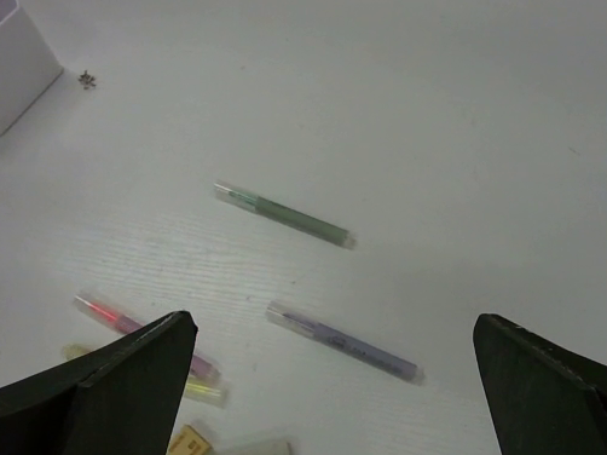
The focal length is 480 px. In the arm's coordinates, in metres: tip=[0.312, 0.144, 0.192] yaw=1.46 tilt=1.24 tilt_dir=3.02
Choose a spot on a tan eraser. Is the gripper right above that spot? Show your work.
Tan eraser: pixel (188, 447)
Where the gripper would land: (327, 393)
Error right in the image ~ -0.090 m
Error up in the image ~ -0.035 m
Image right, in the arm's axes = (cos(yaw), sin(yaw)) = (cos(1.46), sin(1.46)) = (0.111, 0.994)
Image up, in the arm's axes = (-sin(yaw), cos(yaw)) = (-0.994, 0.111)
Move = error right * image right + error up * image up = -0.090 * (0.111, 0.994) + (-0.035) * (-0.994, 0.111) = (0.025, -0.093) m
Goal = tip + move = (0.312, 0.144) + (0.025, -0.093) = (0.337, 0.051) m
Length of the move = sqrt(0.025**2 + (-0.093)**2) = 0.096 m
Lined up (within 0.02 m)? 0.096 >= 0.02, so no
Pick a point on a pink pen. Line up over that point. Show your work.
Pink pen: pixel (108, 314)
Where the gripper would land: (327, 393)
Error right in the image ~ -0.159 m
Error up in the image ~ 0.054 m
Image right, in the arm's axes = (cos(yaw), sin(yaw)) = (cos(1.46), sin(1.46)) = (0.111, 0.994)
Image up, in the arm's axes = (-sin(yaw), cos(yaw)) = (-0.994, 0.111)
Move = error right * image right + error up * image up = -0.159 * (0.111, 0.994) + 0.054 * (-0.994, 0.111) = (-0.071, -0.152) m
Goal = tip + move = (0.312, 0.144) + (-0.071, -0.152) = (0.241, -0.008) m
Length of the move = sqrt((-0.071)**2 + (-0.152)**2) = 0.168 m
Lined up to begin with (within 0.02 m)? 0.168 >= 0.02, so no
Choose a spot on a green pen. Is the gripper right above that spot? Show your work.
Green pen: pixel (244, 199)
Where the gripper would land: (327, 393)
Error right in the image ~ -0.067 m
Error up in the image ~ 0.150 m
Image right, in the arm's axes = (cos(yaw), sin(yaw)) = (cos(1.46), sin(1.46)) = (0.111, 0.994)
Image up, in the arm's axes = (-sin(yaw), cos(yaw)) = (-0.994, 0.111)
Move = error right * image right + error up * image up = -0.067 * (0.111, 0.994) + 0.150 * (-0.994, 0.111) = (-0.157, -0.050) m
Goal = tip + move = (0.312, 0.144) + (-0.157, -0.050) = (0.155, 0.094) m
Length of the move = sqrt((-0.157)**2 + (-0.050)**2) = 0.165 m
Lined up (within 0.02 m)? 0.165 >= 0.02, so no
